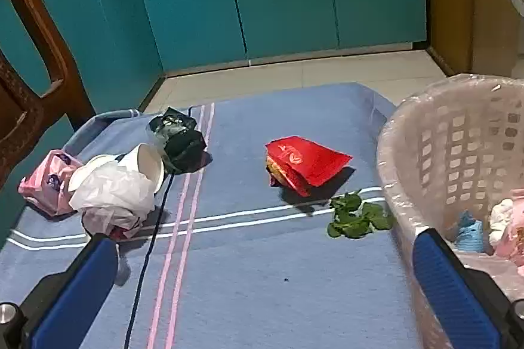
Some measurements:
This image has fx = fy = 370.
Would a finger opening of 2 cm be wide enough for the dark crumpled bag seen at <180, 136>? No.
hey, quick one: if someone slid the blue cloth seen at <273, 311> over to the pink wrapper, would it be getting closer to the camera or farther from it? Farther.
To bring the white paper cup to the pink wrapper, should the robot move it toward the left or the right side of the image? Left.
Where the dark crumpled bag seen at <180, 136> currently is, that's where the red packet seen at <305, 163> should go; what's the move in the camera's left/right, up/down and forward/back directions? Left 12.3 cm; up 2.2 cm; forward 6.4 cm.
